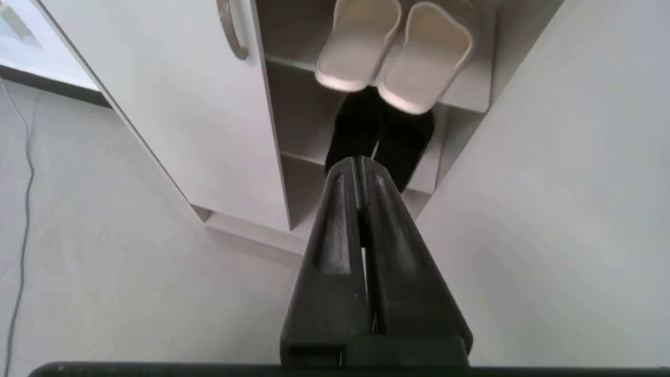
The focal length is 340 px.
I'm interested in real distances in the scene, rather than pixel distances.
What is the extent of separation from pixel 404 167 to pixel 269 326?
529 millimetres

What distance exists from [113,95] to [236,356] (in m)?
0.632

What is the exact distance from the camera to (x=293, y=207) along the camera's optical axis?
0.825 m

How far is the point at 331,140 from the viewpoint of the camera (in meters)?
0.648

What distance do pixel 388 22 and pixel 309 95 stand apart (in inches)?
10.40

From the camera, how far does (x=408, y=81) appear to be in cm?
42.8

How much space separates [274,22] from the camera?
20.09 inches

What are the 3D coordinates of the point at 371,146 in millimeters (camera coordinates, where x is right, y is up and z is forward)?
(70, 74, 617)

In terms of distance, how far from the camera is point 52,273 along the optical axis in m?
0.901

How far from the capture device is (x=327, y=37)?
0.489 metres

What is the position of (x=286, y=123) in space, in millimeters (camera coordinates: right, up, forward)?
(-91, 129, 684)

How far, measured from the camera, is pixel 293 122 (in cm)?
68.6

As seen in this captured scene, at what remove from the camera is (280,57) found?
1.541 feet
